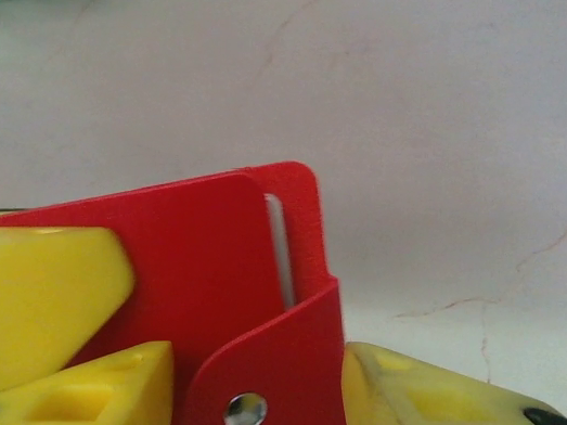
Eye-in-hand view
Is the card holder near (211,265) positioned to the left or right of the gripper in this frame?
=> left
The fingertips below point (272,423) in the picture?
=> no
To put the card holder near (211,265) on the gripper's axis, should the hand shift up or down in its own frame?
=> up
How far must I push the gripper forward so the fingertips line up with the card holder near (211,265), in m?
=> 0.007 m
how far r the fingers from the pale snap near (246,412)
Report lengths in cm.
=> 1.1 cm
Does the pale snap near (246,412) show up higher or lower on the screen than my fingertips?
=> lower
